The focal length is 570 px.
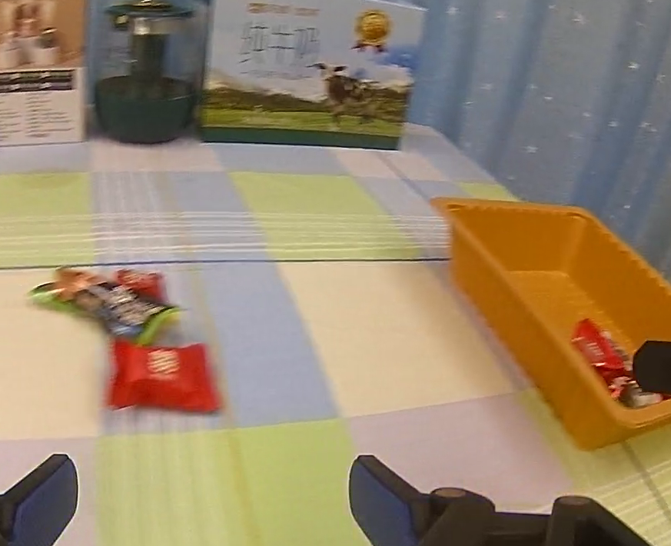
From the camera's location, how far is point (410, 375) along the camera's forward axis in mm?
402

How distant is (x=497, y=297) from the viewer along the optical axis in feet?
1.455

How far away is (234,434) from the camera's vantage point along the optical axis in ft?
1.051

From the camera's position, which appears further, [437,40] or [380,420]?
[437,40]

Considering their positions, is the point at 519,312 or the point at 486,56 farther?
the point at 486,56

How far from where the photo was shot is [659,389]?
200 mm

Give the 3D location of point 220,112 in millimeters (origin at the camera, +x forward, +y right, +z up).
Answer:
(664, -132, 194)

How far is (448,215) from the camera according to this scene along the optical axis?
0.486m

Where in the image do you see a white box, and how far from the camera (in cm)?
(28, 64), 54.2 cm

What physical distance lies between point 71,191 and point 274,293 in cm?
23.9

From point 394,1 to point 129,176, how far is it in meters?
0.403

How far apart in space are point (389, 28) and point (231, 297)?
0.443m

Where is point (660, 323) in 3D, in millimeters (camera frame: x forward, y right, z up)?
(484, 313, -39)

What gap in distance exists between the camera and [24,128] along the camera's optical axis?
22.72 inches

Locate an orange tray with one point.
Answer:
[523, 239]

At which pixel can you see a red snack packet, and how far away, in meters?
(163, 375), 0.313 meters

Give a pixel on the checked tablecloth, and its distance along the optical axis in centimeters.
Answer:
[307,331], 41.5 centimeters

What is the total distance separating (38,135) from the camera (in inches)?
23.18

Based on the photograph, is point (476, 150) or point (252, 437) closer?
point (252, 437)

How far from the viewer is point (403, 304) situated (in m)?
0.474

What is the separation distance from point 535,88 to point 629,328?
578 mm

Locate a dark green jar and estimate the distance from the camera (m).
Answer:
[144,70], 0.620 m
